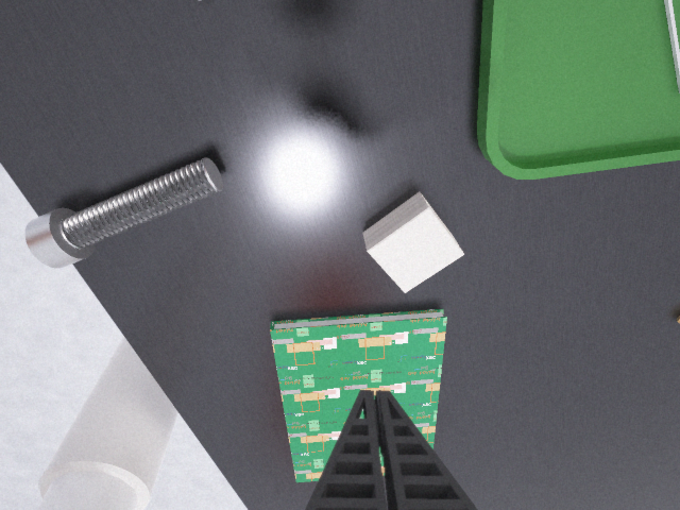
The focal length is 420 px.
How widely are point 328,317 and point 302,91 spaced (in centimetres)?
15.3

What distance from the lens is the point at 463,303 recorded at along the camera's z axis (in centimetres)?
29.8

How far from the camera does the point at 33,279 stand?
1.178 meters

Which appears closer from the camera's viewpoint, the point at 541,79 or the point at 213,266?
the point at 541,79

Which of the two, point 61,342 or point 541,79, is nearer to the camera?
point 541,79

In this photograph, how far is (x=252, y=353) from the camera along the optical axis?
0.311 meters

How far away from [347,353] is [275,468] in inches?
6.37

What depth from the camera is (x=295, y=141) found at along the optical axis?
233mm

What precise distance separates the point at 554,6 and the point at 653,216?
0.154 metres

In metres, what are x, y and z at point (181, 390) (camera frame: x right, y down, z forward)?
(-0.125, 0.106, 0.326)

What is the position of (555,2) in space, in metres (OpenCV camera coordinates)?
(0.105, -0.123, 0.203)

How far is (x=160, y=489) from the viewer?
5.606ft

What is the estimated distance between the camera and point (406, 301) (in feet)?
0.966

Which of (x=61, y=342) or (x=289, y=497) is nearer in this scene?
(x=289, y=497)

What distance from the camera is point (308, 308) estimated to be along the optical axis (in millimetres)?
293

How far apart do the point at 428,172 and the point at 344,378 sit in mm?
166

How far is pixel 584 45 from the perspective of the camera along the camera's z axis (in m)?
0.214
